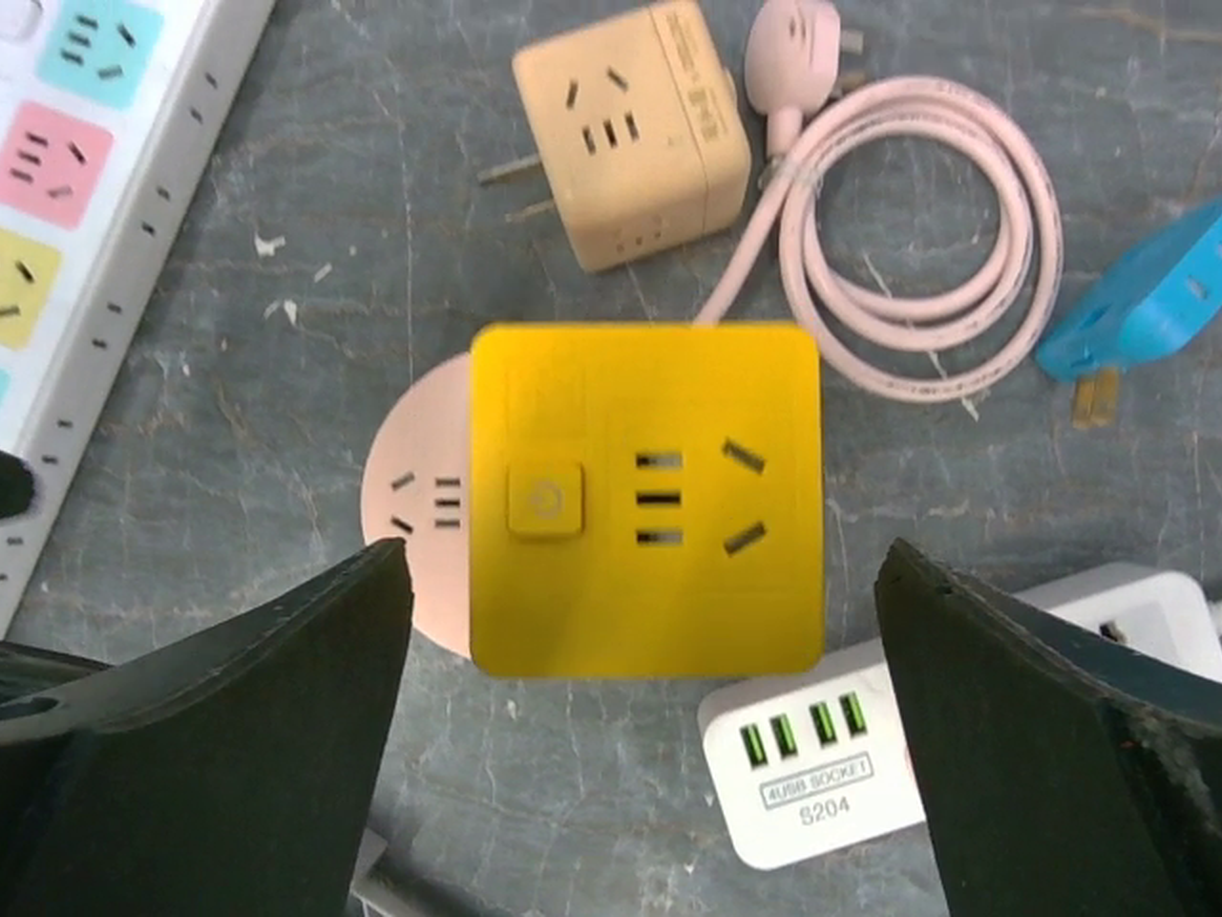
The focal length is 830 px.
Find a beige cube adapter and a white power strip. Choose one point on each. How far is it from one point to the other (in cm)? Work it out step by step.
Beige cube adapter: pixel (625, 86), depth ≈ 23.3 cm
White power strip: pixel (75, 106), depth ≈ 26.4 cm
Gap across the image ≈ 17.9 cm
Depth gap = 26.4 - 23.3 = 3.1 cm
Straight-line distance = sqrt(gap across the image^2 + depth gap^2) = sqrt(17.9^2 + 3.1^2) = 18.2 cm
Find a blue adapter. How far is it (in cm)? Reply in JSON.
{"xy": [1154, 300], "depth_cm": 21.7}
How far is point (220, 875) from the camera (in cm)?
8.3
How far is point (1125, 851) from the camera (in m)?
0.071
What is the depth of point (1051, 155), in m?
0.287
